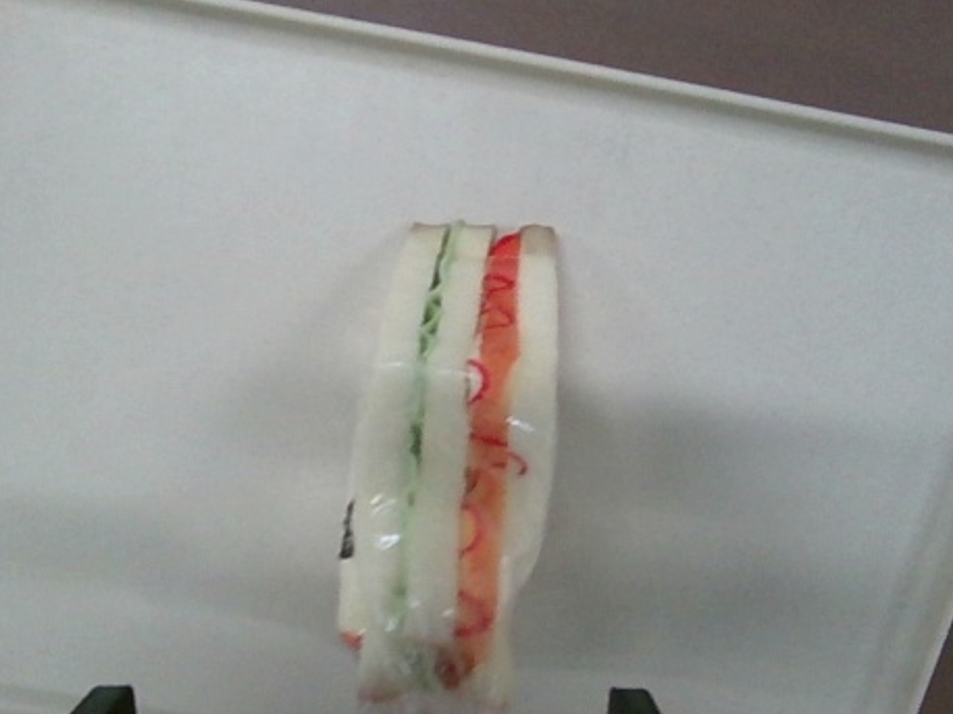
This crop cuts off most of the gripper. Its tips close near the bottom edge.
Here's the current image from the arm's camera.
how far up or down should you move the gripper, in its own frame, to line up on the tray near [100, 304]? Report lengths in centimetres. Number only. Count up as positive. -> 7.9
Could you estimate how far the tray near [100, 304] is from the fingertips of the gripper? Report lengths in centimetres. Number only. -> 17.5
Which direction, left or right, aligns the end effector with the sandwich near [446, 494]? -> right
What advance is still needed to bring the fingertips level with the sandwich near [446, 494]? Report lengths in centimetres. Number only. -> 3.4
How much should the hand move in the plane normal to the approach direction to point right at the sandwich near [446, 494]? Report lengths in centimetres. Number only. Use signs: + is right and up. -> 1.4, 3.5
